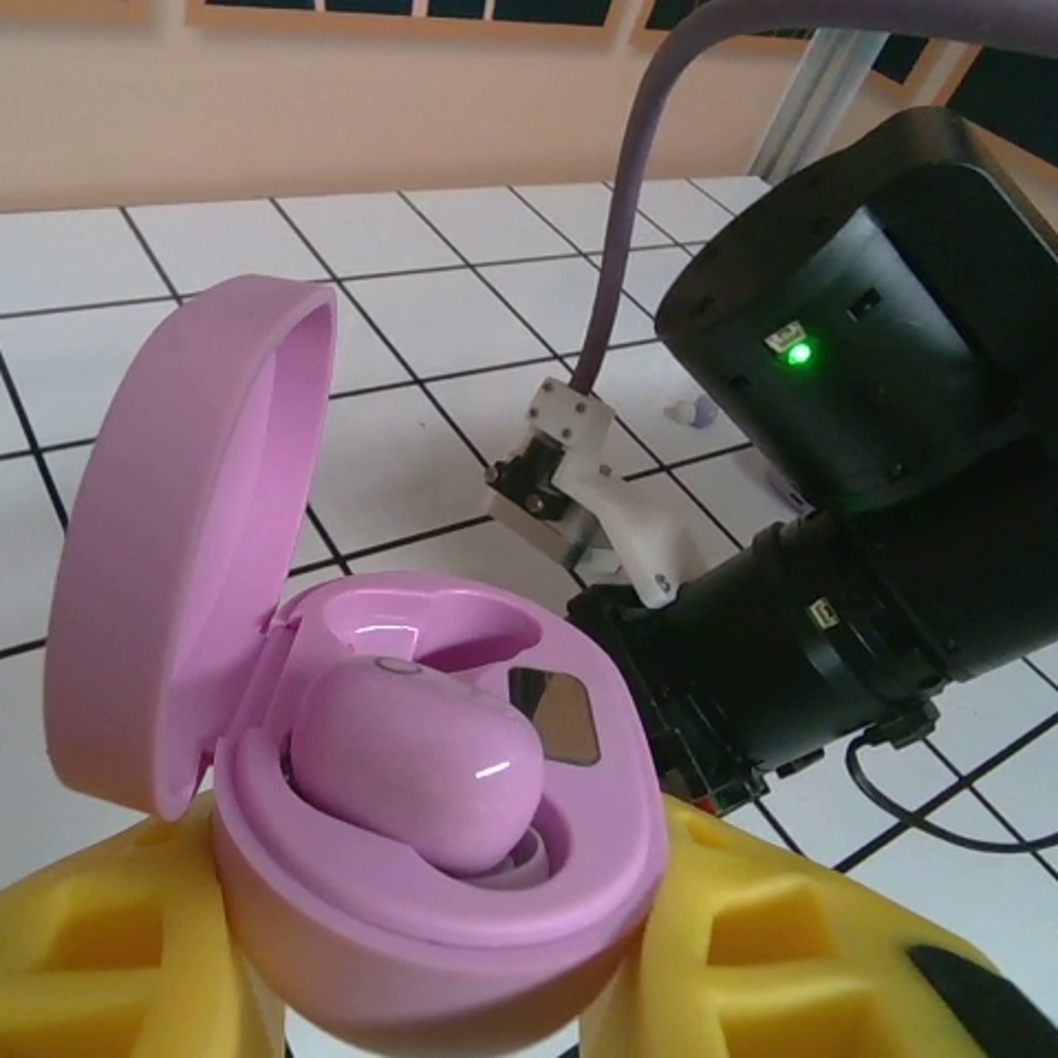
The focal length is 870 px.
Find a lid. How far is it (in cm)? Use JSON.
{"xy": [195, 490], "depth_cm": 5.7}
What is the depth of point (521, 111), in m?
0.647
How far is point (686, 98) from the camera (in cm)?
72.7
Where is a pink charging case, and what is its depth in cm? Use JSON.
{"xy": [391, 937], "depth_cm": 6.0}
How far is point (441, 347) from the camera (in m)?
0.501
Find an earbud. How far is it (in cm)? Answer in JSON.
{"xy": [419, 759], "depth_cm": 6.6}
